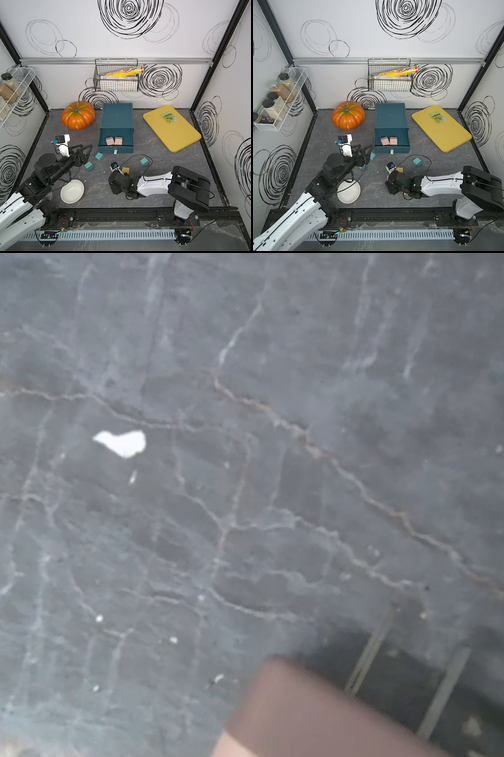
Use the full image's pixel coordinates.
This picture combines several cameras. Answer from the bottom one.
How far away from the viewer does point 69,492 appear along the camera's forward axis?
12.3cm

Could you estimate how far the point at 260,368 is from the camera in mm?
126

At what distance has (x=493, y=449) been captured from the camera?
0.113 meters

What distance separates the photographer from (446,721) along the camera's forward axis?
0.323ft

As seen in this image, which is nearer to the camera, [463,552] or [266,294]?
[463,552]

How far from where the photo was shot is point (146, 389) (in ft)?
0.421

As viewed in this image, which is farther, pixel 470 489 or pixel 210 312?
pixel 210 312

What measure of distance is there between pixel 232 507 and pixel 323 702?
0.049 metres

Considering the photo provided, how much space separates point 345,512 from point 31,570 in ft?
0.220

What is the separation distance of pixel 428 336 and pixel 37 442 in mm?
87

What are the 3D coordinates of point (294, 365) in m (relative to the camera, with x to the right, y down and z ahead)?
(0.009, -0.027, 0.125)

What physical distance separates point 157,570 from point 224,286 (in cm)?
6.2

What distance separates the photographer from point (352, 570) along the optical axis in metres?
0.110

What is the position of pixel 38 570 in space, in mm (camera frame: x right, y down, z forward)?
(-45, 14, 119)

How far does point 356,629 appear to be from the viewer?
106 millimetres

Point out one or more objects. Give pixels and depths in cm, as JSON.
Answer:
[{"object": "table", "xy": [253, 402], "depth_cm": 12.4}]

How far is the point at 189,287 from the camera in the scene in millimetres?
135
